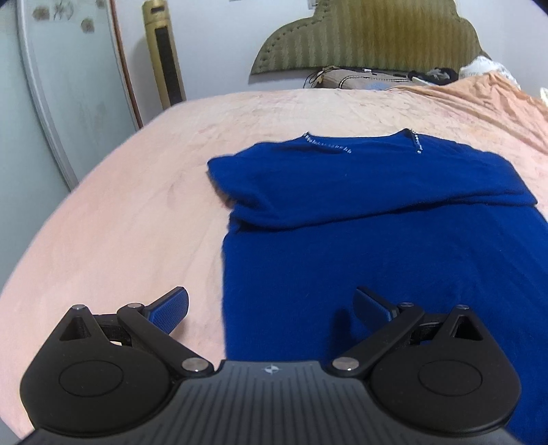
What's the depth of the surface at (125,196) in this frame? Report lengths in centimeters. 33.0
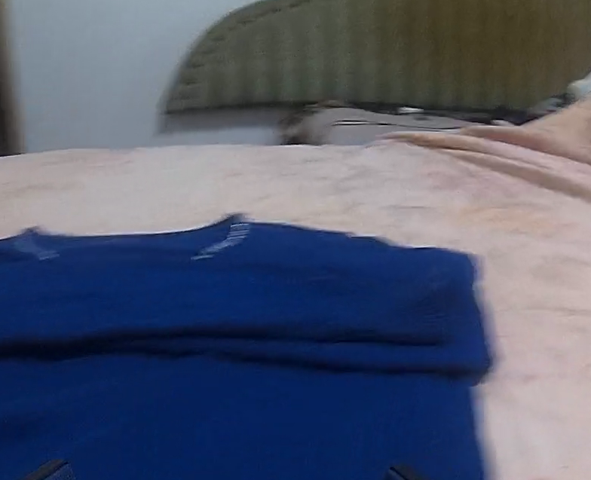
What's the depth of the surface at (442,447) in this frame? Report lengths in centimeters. 21.6
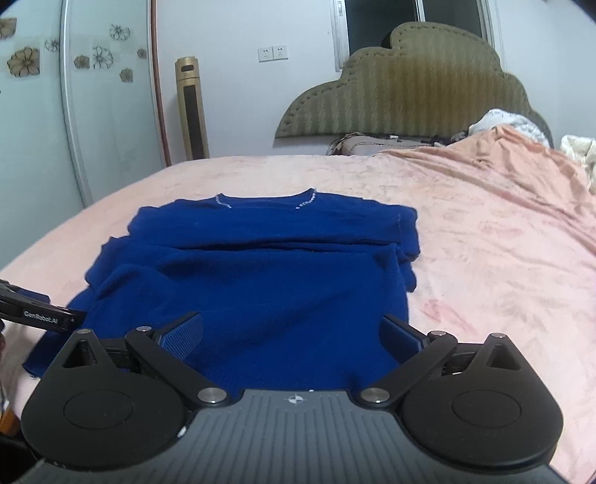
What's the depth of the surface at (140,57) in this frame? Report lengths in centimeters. 119.4
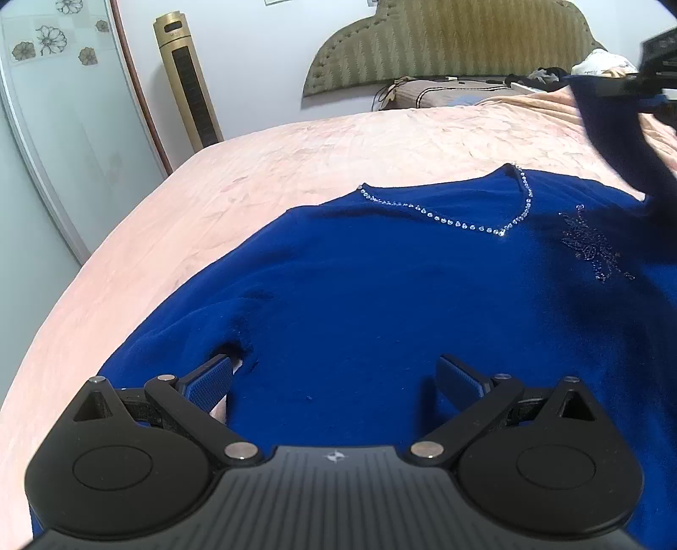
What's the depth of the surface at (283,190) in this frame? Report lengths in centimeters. 40.4
